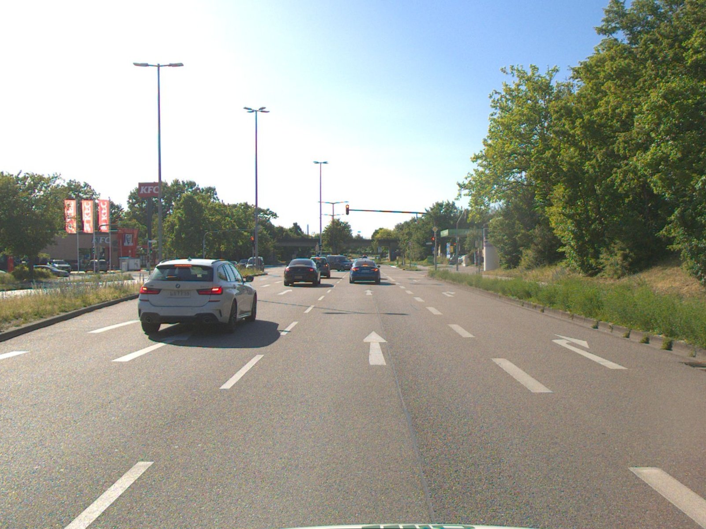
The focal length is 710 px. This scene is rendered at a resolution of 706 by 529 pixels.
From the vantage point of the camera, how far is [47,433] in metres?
6.27

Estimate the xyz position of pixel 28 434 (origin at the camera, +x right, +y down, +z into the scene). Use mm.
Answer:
(-2775, 1387, 6211)

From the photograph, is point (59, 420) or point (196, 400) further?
point (196, 400)

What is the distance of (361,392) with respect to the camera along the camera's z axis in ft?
26.7

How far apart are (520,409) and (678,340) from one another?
21.4 ft

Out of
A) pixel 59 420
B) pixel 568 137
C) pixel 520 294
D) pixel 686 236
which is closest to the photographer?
pixel 59 420

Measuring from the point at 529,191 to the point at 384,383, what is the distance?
44047 millimetres

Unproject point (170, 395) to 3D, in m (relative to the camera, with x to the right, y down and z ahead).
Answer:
(-1.99, 1.36, 7.87)

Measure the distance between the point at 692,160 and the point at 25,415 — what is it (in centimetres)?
1851

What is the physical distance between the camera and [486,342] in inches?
515

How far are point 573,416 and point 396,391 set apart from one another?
217 cm

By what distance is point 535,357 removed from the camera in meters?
11.2

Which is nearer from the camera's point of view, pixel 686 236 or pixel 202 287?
pixel 202 287

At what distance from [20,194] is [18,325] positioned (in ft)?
156

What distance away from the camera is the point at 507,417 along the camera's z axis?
7015 millimetres

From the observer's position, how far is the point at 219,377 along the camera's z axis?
9170 mm

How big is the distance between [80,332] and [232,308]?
308cm

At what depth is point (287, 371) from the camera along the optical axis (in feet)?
31.1

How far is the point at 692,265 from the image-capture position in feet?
72.6

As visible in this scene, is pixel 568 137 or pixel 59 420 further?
pixel 568 137

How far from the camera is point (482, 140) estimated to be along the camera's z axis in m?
52.6

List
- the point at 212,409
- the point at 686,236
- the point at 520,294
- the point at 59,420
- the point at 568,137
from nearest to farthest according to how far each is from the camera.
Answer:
1. the point at 59,420
2. the point at 212,409
3. the point at 686,236
4. the point at 520,294
5. the point at 568,137

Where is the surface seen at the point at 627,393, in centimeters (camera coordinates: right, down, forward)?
(323, 145, 828)
